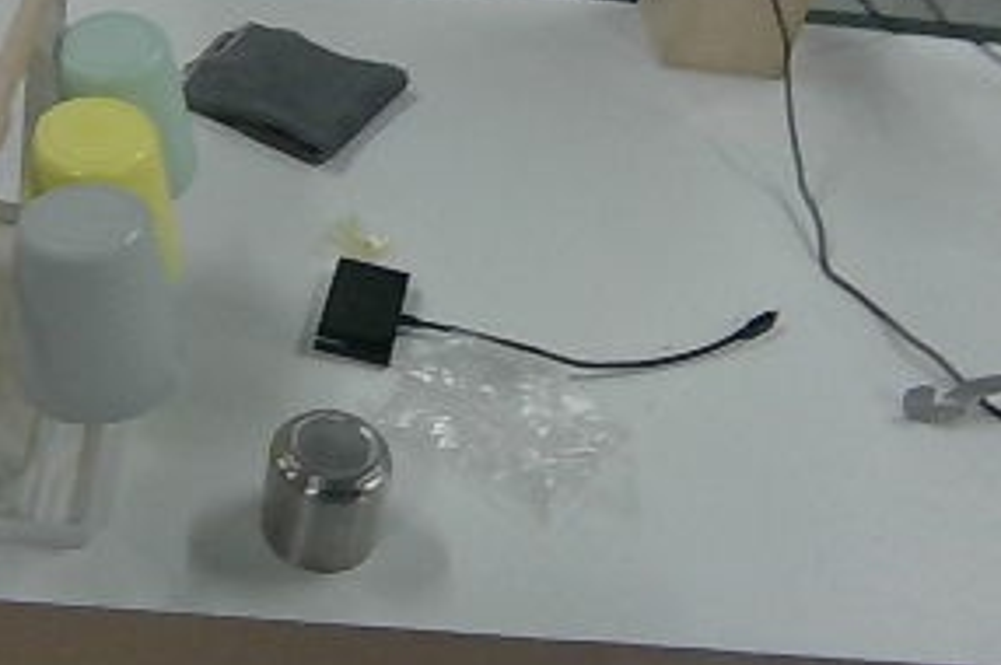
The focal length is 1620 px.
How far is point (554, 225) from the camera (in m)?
0.994
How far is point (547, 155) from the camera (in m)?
1.053
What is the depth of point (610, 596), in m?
0.761
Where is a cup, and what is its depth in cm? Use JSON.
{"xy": [99, 323], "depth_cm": 66.1}
